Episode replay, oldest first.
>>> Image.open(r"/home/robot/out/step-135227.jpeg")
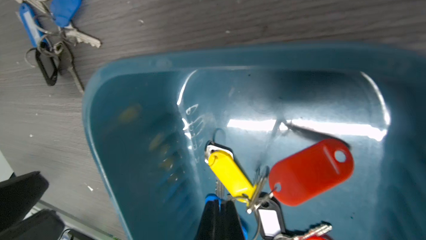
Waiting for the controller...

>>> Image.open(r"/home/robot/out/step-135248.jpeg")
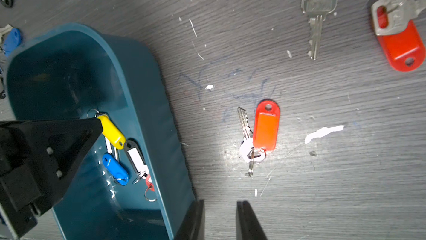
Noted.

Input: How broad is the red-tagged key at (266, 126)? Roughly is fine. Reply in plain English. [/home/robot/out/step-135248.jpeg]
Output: That'd be about 1in.
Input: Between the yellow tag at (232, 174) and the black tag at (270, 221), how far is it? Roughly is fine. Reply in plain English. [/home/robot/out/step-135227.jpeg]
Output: The distance is about 2in.
